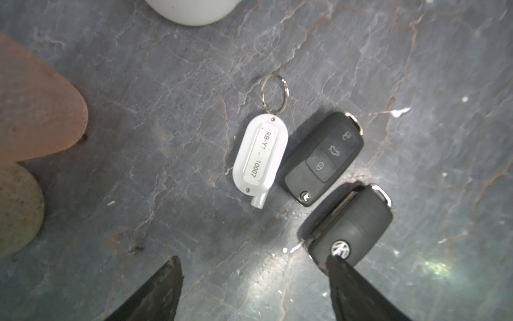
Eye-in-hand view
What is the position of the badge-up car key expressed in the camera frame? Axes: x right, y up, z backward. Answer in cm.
[6.7, -4.1, -12.1]

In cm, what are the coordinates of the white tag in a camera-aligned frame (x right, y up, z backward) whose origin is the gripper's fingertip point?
[0.4, 5.5, -2.7]

